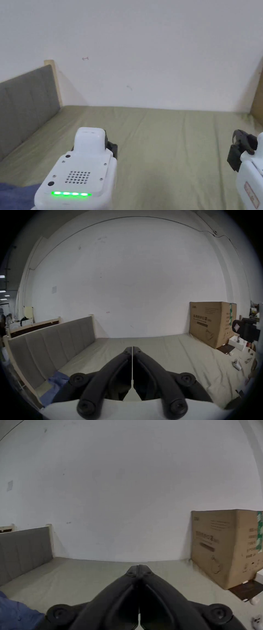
The surface at (87,479) nearer to the lens than the big brown cardboard box at pixel (231,549)?
no
What's the straight distance from the big brown cardboard box at pixel (231,549) over to the surface at (91,432) in centimeters? Leave out the unit.
169.6
Report the depth value at the surface at (214,443). Give it in centimeters. Leave out the unit.
90.9
How much further from the lens than the surface at (62,570) is the surface at (136,489) in centimeters? Leave out the unit.
21.7
Tell me the distance from the camera to the surface at (166,423). Give it in centimeters. Leave out the unit.
93.5
